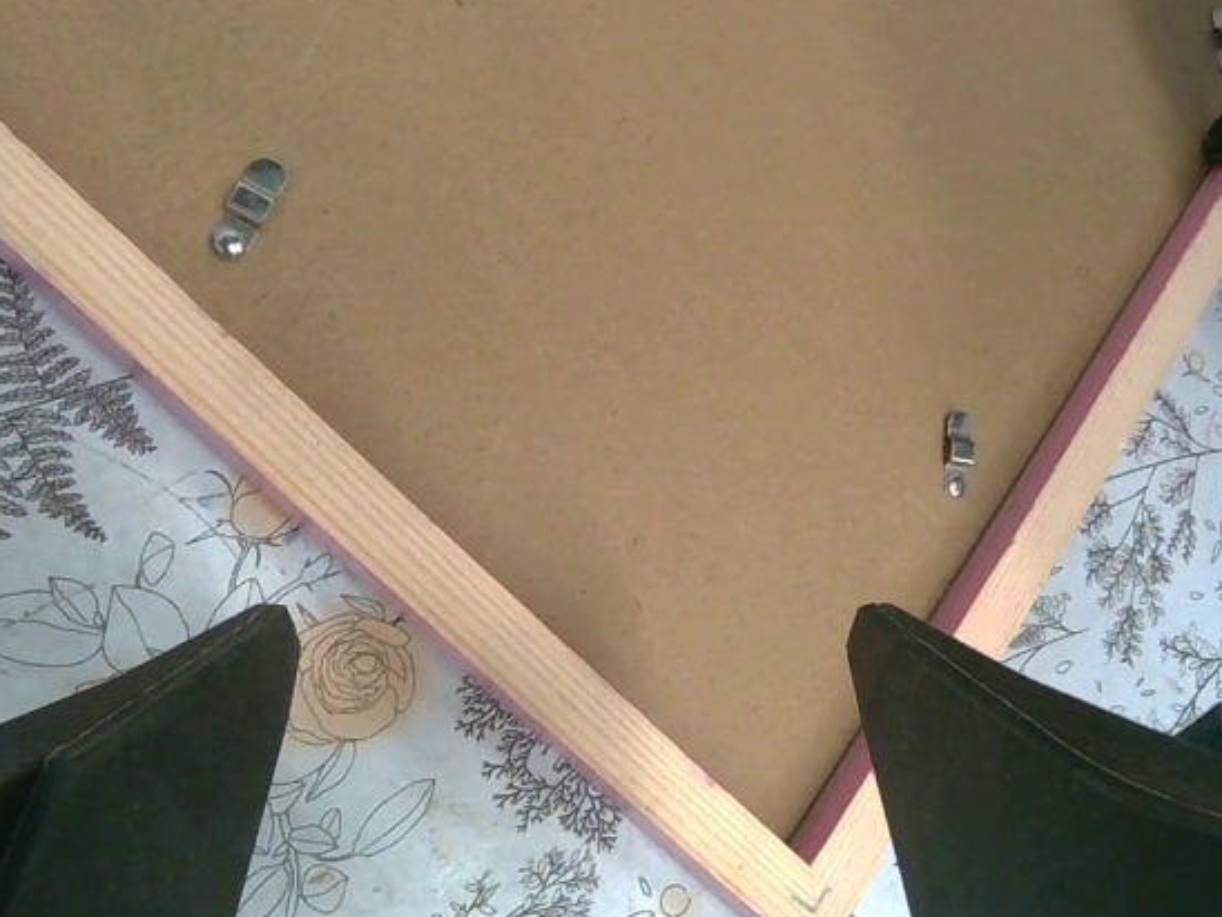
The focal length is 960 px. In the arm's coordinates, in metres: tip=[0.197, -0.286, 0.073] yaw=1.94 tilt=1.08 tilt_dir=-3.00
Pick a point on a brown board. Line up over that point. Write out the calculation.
Brown board: pixel (728, 206)
Spot straight below the gripper: (491, 621)
Gap right in the image: about 0.061 m
Gap up in the image: about 0.102 m
Image right, in the arm's axes = (cos(yaw), sin(yaw)) = (cos(1.94), sin(1.94)) = (-0.361, 0.933)
Image up, in the arm's axes = (-sin(yaw), cos(yaw)) = (-0.933, -0.361)
Move = gap right * image right + gap up * image up = 0.061 * (-0.361, 0.933) + 0.102 * (-0.933, -0.361) = (-0.117, 0.020) m
New position = tip + move = (0.197, -0.286) + (-0.117, 0.020) = (0.080, -0.266) m
Length of the move = sqrt((-0.117)^2 + 0.020^2) = 0.119 m
Lined up before the move (within 0.02 m)? 0.119 >= 0.02, so no
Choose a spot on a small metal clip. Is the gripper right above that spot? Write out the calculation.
Small metal clip: pixel (262, 184)
Spot straight below the gripper: (491, 621)
Gap right in the image: about -0.047 m
Gap up in the image: about 0.089 m
Image right, in the arm's axes = (cos(yaw), sin(yaw)) = (cos(1.94), sin(1.94)) = (-0.361, 0.933)
Image up, in the arm's axes = (-sin(yaw), cos(yaw)) = (-0.933, -0.361)
Move = gap right * image right + gap up * image up = -0.047 * (-0.361, 0.933) + 0.089 * (-0.933, -0.361) = (-0.066, -0.076) m
New position = tip + move = (0.197, -0.286) + (-0.066, -0.076) = (0.131, -0.362) m
Length of the move = sqrt((-0.066)^2 + (-0.076)^2) = 0.101 m
Lined up (within 0.02 m)? 0.101 >= 0.02, so no
